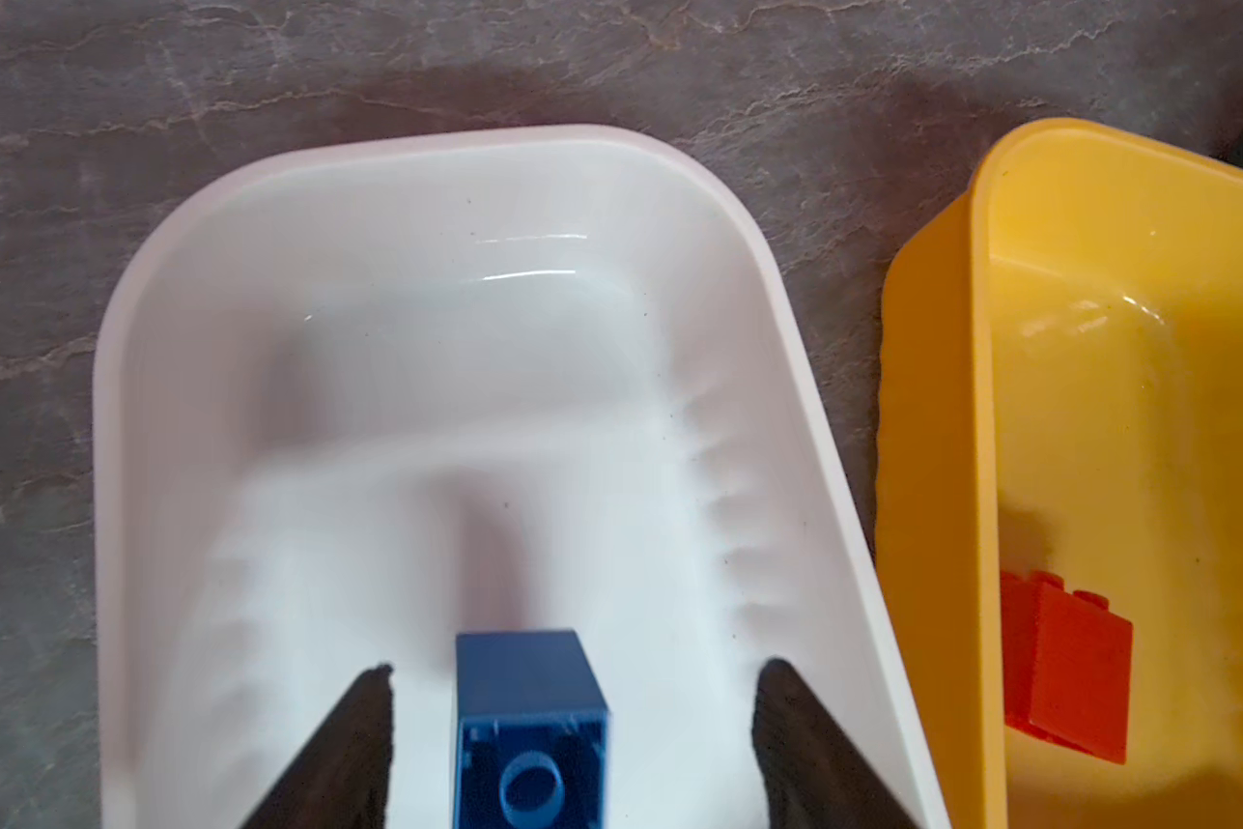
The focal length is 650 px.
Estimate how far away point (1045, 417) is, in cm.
25.3
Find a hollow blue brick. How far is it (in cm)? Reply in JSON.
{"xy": [534, 708], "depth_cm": 13.4}
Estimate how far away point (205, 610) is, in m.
0.159
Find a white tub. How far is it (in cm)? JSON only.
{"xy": [457, 402], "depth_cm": 21.2}
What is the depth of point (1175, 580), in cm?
24.5
